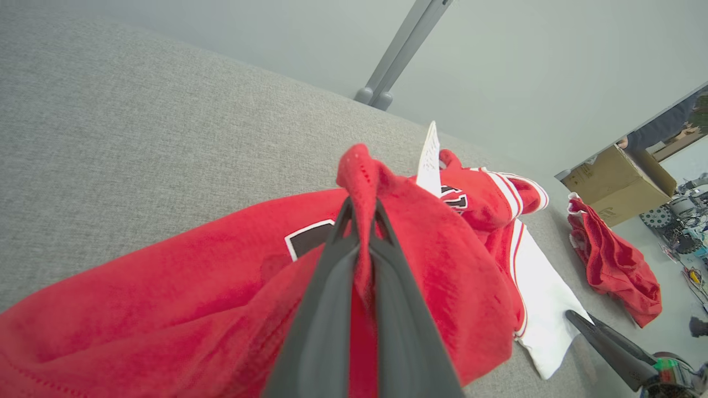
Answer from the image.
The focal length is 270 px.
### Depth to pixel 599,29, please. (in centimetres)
53.3

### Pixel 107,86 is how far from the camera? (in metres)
0.185

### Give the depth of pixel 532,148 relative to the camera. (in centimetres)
81.3

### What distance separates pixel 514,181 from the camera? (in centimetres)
24.4

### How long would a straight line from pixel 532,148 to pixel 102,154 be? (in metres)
0.965

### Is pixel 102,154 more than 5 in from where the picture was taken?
yes

